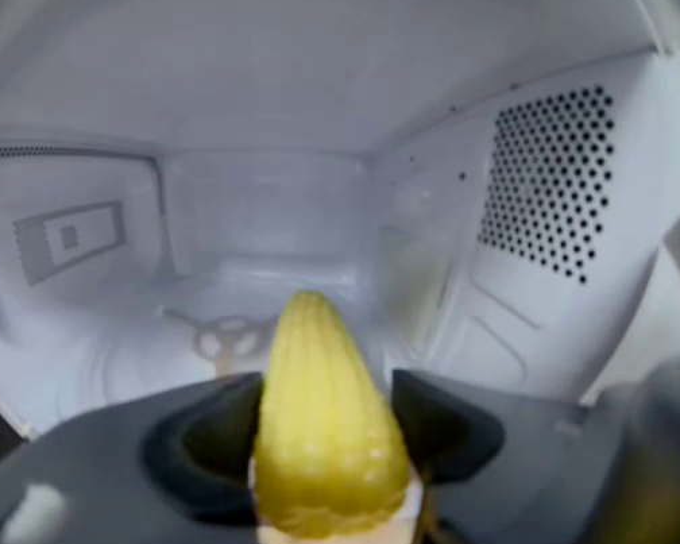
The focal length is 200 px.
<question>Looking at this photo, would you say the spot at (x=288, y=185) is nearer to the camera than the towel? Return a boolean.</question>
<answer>I can't see the towel here.</answer>
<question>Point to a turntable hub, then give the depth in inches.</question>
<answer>(x=221, y=339), 6.3 inches</answer>
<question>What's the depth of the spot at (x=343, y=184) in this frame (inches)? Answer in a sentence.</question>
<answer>Along the camera's viewing axis, the spot at (x=343, y=184) is 9.8 inches out.</answer>
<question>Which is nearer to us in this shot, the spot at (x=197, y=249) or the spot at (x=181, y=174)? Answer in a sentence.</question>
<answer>Of the spot at (x=197, y=249) and the spot at (x=181, y=174), the one in front from the camera's view is the spot at (x=181, y=174).</answer>
